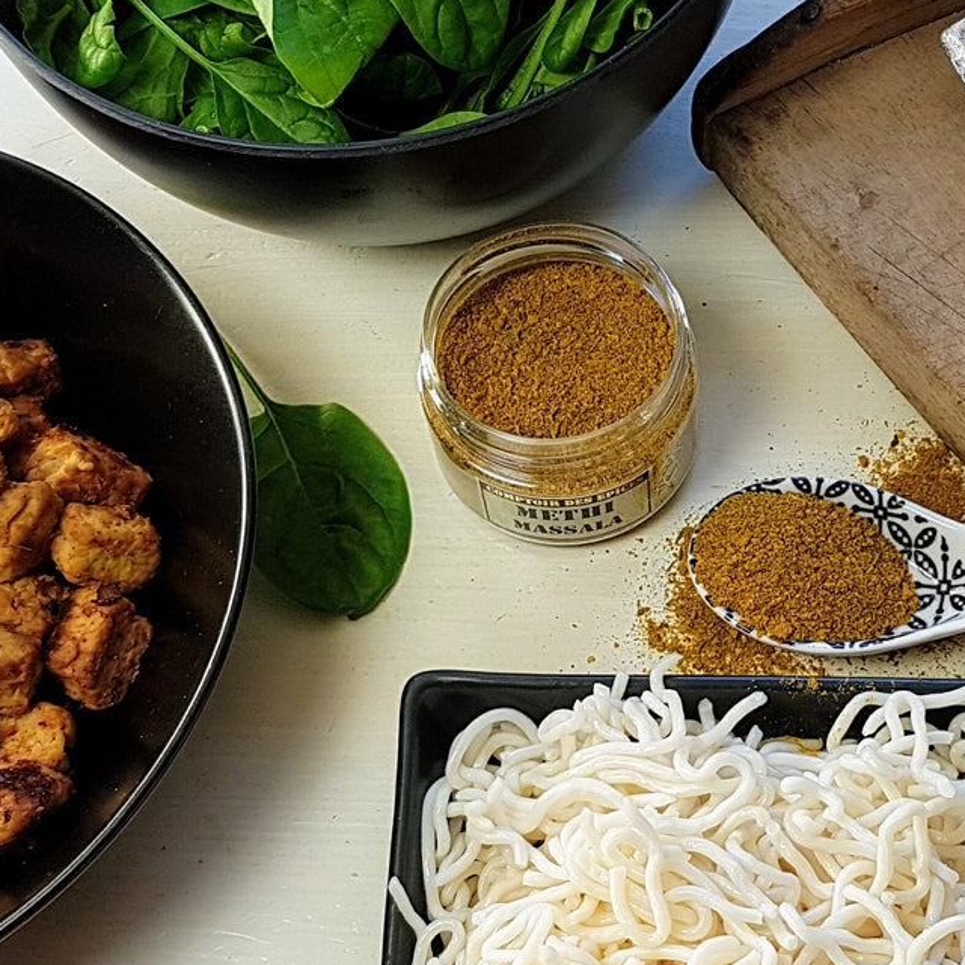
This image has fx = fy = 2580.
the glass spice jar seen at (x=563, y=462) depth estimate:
55.8 cm
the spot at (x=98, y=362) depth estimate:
58.9 cm
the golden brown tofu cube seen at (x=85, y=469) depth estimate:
56.0 cm
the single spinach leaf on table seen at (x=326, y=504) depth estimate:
58.8 cm
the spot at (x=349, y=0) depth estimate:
54.3 cm
